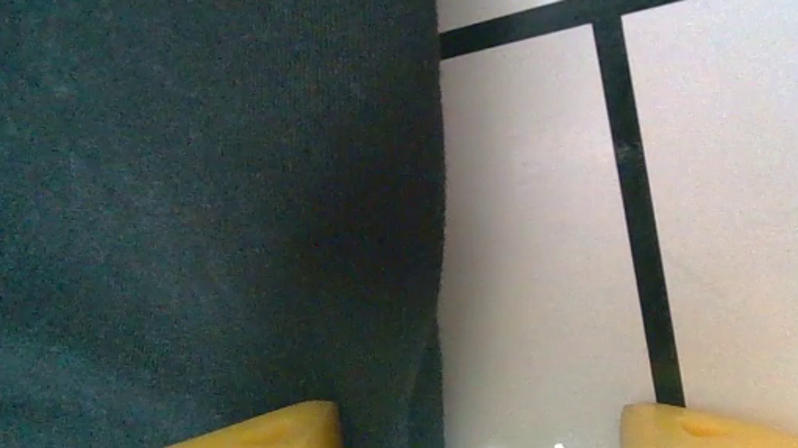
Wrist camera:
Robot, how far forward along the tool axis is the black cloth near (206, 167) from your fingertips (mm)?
23
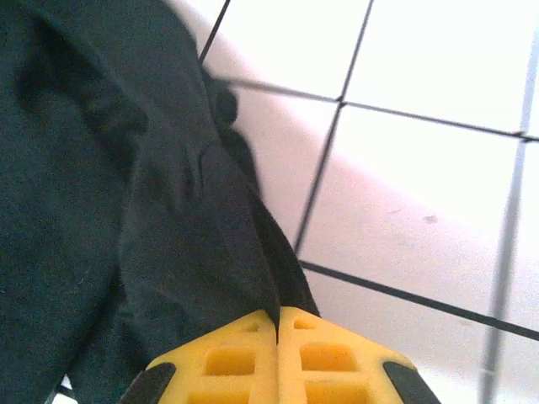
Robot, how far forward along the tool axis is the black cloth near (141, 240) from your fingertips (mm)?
83
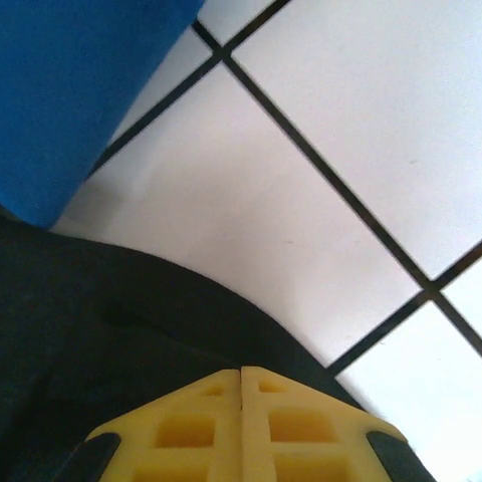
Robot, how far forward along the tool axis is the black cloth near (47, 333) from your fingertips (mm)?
32
